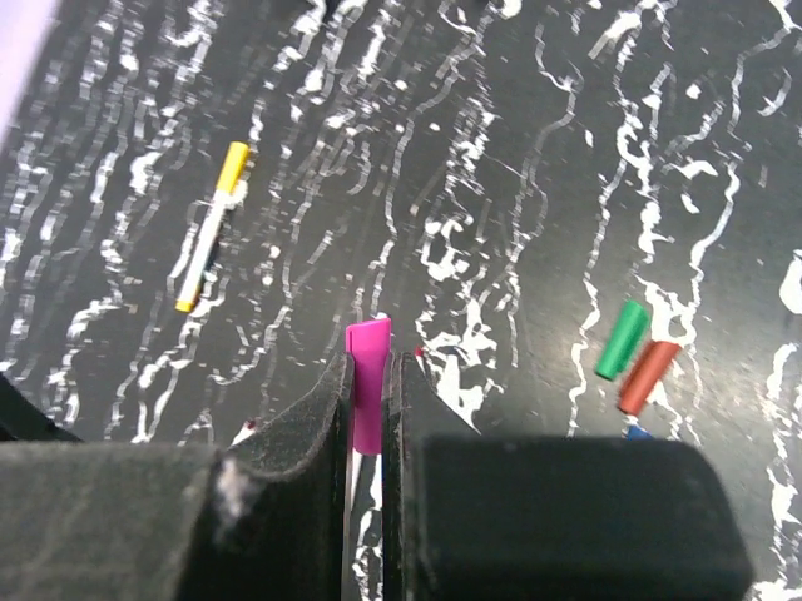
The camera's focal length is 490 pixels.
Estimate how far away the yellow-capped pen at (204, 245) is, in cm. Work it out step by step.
Real size ≈ 14.3 cm
Edge pixels: (182, 311), (241, 142)
Apparent size = √((241 − 182)² + (311 − 142)²) = 179 px
Depth = focal length × real size ÷ apparent size = 490 × 14.3 ÷ 179 = 39.1 cm
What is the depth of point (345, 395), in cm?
10.6
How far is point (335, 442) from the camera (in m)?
0.087
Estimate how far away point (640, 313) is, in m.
0.252
